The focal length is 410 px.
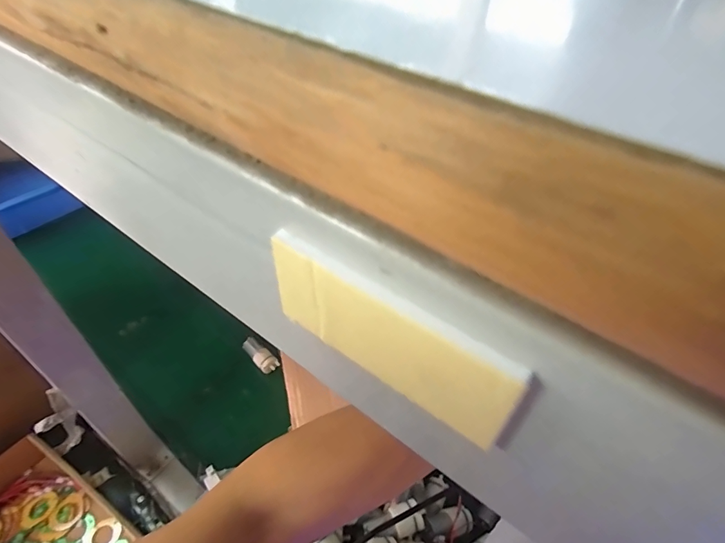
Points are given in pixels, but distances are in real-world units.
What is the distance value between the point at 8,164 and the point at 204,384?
2.337 feet

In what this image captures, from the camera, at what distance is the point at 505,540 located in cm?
35.3

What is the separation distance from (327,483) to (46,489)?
0.434 m

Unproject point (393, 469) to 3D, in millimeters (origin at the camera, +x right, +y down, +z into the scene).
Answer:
(21, 135, 280)

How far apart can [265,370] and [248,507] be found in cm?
37.4

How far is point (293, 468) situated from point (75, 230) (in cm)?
77.1

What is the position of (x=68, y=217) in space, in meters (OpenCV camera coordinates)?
(-0.597, -0.109, 0.836)

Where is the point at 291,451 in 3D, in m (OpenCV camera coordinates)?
(-0.047, 0.119, 0.272)

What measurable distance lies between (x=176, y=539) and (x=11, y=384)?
39.4cm

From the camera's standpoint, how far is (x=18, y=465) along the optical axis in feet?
1.598

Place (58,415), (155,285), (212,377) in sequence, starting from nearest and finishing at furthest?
(58,415) → (212,377) → (155,285)

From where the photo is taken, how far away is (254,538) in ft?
0.793

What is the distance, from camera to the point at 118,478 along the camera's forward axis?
0.507 meters

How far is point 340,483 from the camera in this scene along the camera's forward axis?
266mm

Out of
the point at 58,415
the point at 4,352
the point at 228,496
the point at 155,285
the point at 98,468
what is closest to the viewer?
the point at 228,496

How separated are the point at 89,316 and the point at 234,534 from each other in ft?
1.908

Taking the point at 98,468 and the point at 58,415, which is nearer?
the point at 58,415

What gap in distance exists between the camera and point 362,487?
274 millimetres

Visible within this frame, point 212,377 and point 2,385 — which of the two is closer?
point 2,385

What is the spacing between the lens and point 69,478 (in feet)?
1.636

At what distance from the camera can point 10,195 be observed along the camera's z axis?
764 millimetres

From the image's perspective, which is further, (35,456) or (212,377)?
(212,377)

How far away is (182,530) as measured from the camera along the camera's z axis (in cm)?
23.2
